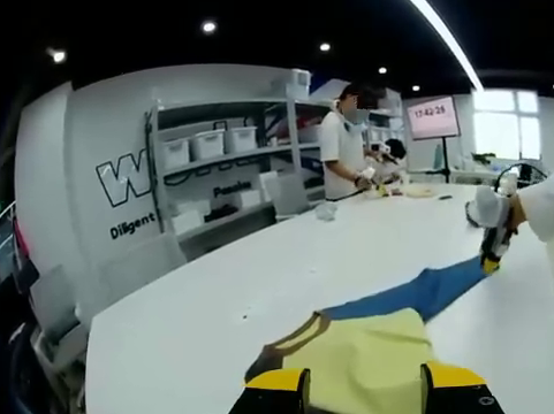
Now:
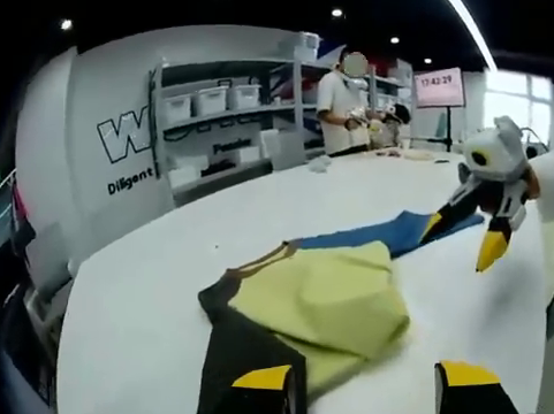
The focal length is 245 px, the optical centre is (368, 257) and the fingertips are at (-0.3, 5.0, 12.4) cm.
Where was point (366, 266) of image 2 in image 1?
[407, 340]
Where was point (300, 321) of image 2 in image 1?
[357, 402]
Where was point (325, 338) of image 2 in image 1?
out of view
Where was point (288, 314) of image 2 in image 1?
[344, 396]
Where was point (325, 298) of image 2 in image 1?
[378, 379]
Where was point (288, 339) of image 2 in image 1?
out of view
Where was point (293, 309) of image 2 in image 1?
[348, 391]
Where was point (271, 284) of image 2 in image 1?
[319, 365]
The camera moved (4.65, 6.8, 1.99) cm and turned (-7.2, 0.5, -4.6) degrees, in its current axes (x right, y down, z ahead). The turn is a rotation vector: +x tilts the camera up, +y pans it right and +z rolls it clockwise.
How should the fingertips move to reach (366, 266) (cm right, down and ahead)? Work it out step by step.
In image 1: (407, 340)
Lens distortion: too large to triangulate
Estimated depth ≈ 31.6 cm
Right of the camera = (x − centre x) × depth / focal length = (366 − 368) × 31.6 / 245 = -0.3 cm
Down from the camera = (y − centre y) × depth / focal length = (266 − 257) × 31.6 / 245 = 1.2 cm
Offset = (right, down, depth) − fingertips = (-0.3, 1.2, 31.6) − (-0.3, 5.0, 12.4) = (0.0, -3.8, 19.2) cm
If I closed now, would that point be between the fingertips? no
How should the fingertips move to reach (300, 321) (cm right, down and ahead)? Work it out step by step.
In image 1: (357, 402)
Lens distortion: large, but it mostly cancels out here
Corrected for the turn = (357, 402) rotated by (7.2, -0.5, 4.6) degrees = (346, 362)
Shift in x = 346 − 300 = 46 px
Pixels from centre = 346 − 368 = -22 px
Depth = (focal length × move right − pixels from centre × move ahead) / shift = (245 × 4.65 − (-22) × 1.99) / 46 = (1139.25 − (-43.78)) / 46 = 1183.03 / 46 = 25.7 cm
Right of the camera ≈ -7.6 cm
Down from the camera ≈ 7.2 cm
Offset = (right, down, depth) − fingertips = (-7.6, 7.2, 25.7) − (-0.3, 5.0, 12.4) = (-7.3, 2.2, 13.3) cm
If I closed now, would that point be between the fingertips? no
